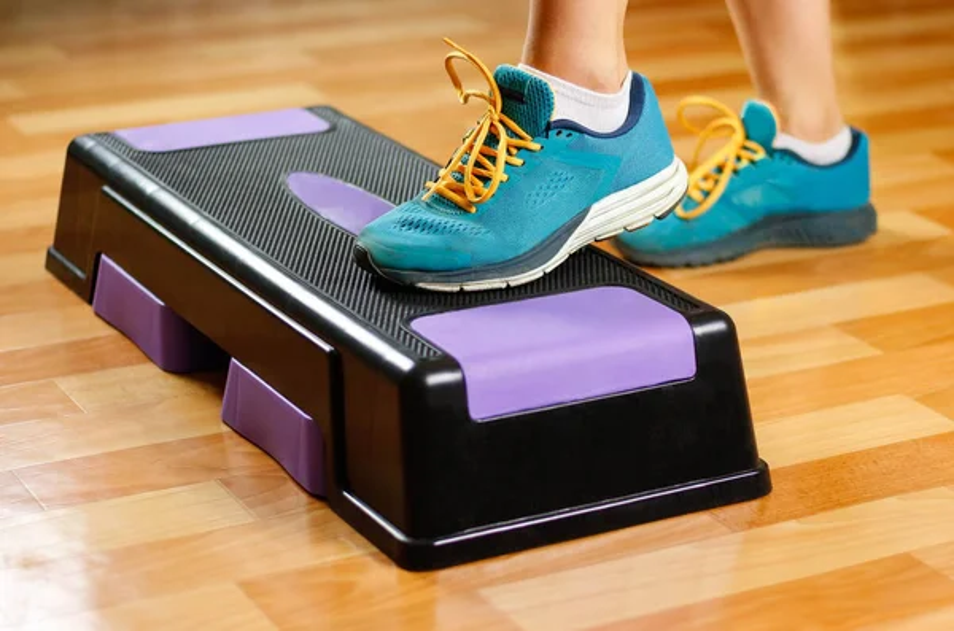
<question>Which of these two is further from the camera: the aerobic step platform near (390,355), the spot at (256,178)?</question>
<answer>the spot at (256,178)</answer>
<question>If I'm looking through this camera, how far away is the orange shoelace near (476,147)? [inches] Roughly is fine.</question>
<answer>76 in</answer>
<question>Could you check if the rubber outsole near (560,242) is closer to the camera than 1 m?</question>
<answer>nope</answer>
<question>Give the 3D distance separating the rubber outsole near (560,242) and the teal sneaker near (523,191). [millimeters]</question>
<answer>49 mm</answer>
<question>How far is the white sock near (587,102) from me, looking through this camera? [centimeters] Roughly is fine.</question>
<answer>197 cm</answer>
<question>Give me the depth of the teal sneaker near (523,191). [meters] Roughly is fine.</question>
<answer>1.93 m</answer>
